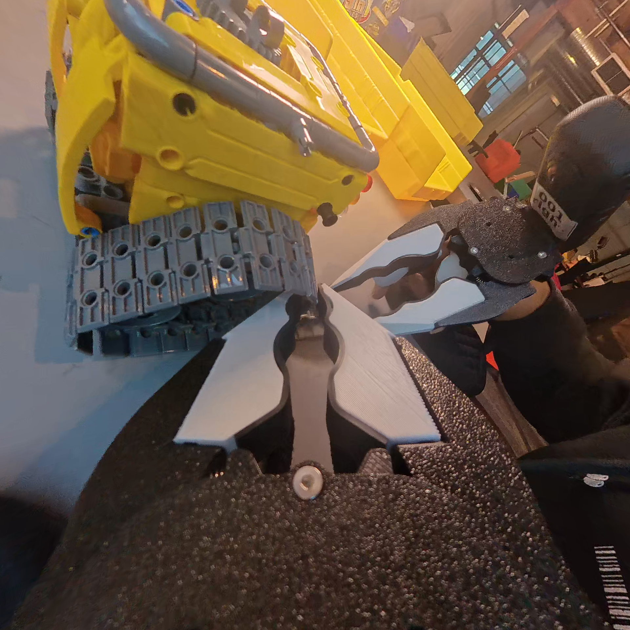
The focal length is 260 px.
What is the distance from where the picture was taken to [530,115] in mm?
4331

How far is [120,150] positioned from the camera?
3.33 inches

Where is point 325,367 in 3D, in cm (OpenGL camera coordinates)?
(0.8, -3.9, -19.9)

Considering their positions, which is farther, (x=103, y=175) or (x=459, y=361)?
(x=459, y=361)

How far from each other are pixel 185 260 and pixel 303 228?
65 millimetres

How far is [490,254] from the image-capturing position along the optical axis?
7.68 inches

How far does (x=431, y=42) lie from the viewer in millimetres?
2936

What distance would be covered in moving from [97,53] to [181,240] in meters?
0.05

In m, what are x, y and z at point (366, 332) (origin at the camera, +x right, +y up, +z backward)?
(0.019, -0.007, -0.099)

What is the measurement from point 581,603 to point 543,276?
8.18 inches

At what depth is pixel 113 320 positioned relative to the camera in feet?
0.30

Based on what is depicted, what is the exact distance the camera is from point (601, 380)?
292 millimetres

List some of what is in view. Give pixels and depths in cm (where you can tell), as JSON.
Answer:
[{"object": "grey track", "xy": [191, 262], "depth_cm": 8.9}, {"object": "pale table", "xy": [31, 392], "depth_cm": 10.2}, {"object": "grey wheel", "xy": [150, 318]}, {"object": "yellow toy bulldozer", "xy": [218, 136], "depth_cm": 7.9}, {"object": "grey bar", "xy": [238, 92], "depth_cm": 7.2}]

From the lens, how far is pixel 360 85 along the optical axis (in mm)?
441

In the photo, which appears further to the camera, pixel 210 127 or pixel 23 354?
pixel 23 354

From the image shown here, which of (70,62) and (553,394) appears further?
(553,394)

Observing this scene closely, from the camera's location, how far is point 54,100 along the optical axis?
0.12 metres

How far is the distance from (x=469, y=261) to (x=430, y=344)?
119mm
